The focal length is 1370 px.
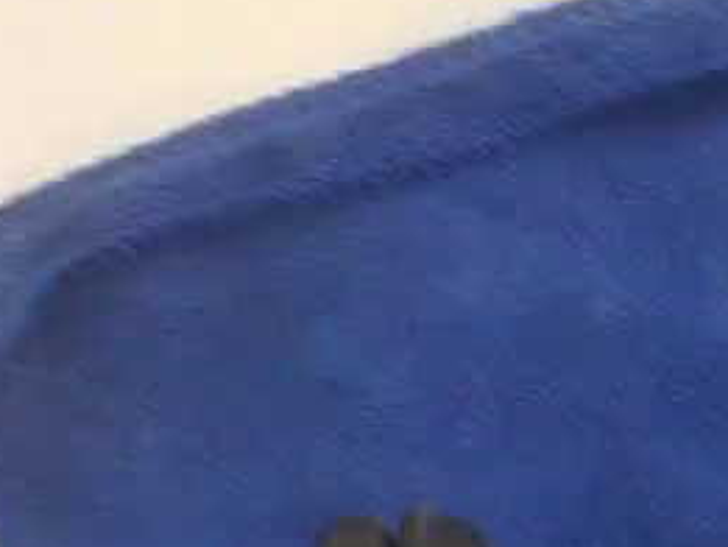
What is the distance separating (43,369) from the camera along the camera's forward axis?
20.7 centimetres

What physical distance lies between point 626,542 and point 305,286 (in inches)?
2.45

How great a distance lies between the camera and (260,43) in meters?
0.231

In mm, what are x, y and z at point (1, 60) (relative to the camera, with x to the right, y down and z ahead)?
(-60, -35, 228)

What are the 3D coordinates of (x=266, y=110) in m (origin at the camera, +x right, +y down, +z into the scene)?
(-0.016, -0.027, 0.225)

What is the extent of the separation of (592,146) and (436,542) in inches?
5.03

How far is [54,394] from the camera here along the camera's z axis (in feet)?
0.675

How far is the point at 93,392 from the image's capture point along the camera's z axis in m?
0.206

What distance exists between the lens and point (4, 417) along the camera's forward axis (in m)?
0.205

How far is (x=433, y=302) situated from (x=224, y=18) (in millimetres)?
61

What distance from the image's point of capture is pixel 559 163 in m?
0.224

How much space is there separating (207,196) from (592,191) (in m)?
0.062

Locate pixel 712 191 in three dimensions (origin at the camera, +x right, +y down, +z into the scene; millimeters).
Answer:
(57, -13, 224)

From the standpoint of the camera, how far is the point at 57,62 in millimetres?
228

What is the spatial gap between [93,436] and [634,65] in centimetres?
10.7

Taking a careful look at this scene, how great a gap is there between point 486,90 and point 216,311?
0.192ft

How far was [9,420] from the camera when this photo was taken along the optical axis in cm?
20.5

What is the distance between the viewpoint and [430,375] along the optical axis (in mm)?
212
